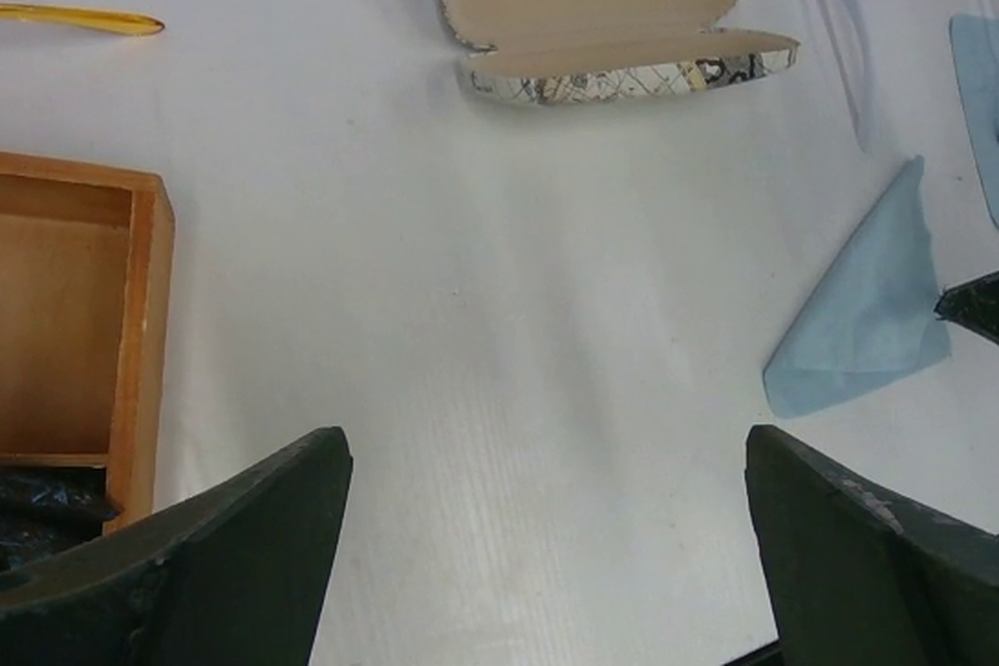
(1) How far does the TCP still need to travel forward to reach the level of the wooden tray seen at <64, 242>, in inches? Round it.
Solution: Around 4 inches
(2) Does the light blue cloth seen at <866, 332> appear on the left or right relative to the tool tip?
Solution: Right
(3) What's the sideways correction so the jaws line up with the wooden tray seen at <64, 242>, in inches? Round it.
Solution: Left: 6 inches
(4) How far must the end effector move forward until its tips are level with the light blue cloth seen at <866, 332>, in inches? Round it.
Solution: Around 7 inches
